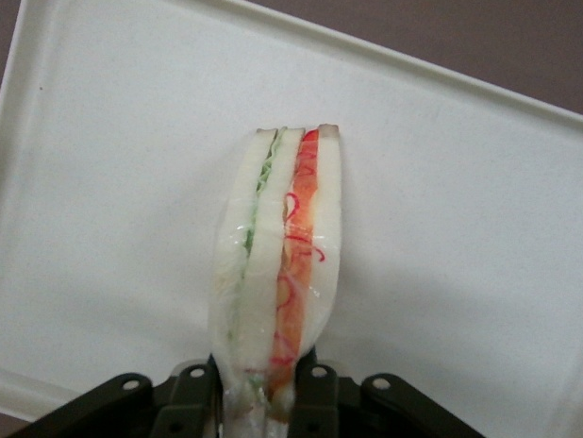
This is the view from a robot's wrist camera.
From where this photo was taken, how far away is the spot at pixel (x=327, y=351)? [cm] 22 cm
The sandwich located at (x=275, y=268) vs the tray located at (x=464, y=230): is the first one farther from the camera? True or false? False
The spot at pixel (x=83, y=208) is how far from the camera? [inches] 9 in
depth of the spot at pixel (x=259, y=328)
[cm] 12 cm
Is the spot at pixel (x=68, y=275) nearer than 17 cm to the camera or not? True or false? False
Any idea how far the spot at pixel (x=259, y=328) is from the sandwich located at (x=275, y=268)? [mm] 22 mm
